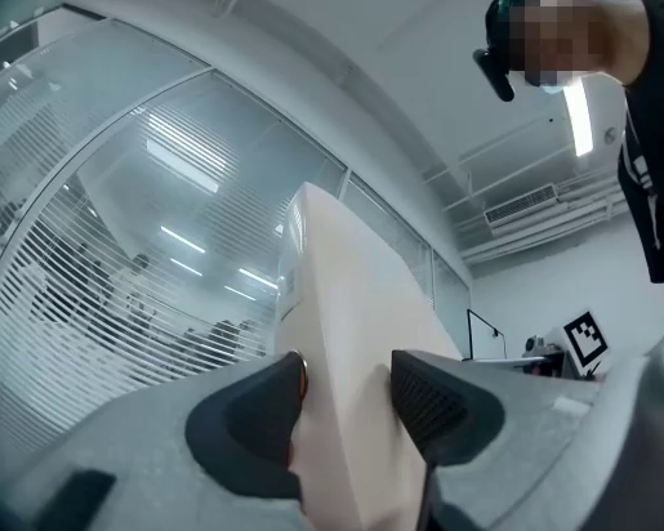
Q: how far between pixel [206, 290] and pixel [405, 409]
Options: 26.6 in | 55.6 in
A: 26.6 in
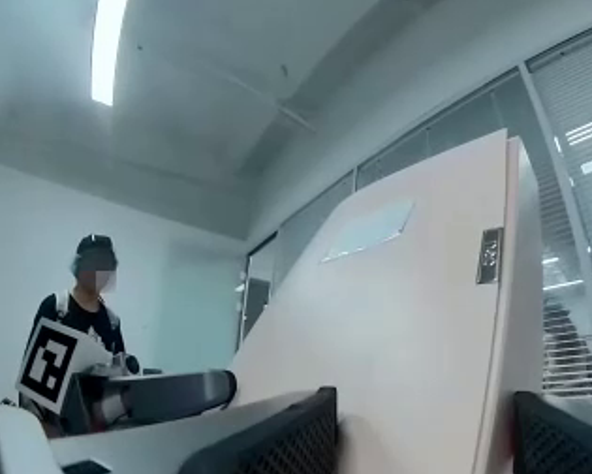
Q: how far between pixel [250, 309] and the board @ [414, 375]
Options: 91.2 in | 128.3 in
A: 128.3 in
